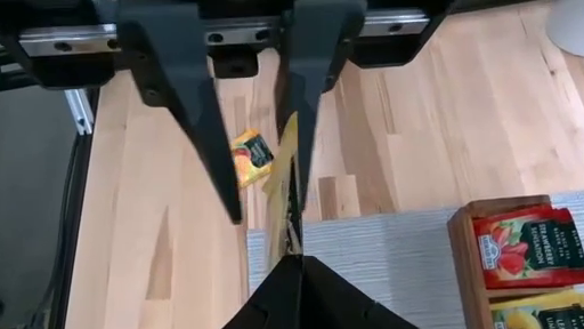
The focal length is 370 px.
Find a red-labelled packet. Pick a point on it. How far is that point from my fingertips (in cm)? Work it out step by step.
Where the fingertips would meet: pixel (305, 269), depth ≈ 10.9 cm
Red-labelled packet: pixel (529, 245), depth ≈ 32.4 cm
Ahead = object depth - fingertip depth = 32.4 - 10.9 = 21.5 cm
Right of the fingertips ≈ 21.9 cm
Down from the fingertips ≈ 1.5 cm
Total distance = √(ahead² + right² + down²) = √(21.5² + 21.9² + 1.5²) = 30.7 cm
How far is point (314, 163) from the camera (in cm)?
46.1
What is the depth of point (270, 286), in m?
0.08
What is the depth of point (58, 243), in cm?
47.8
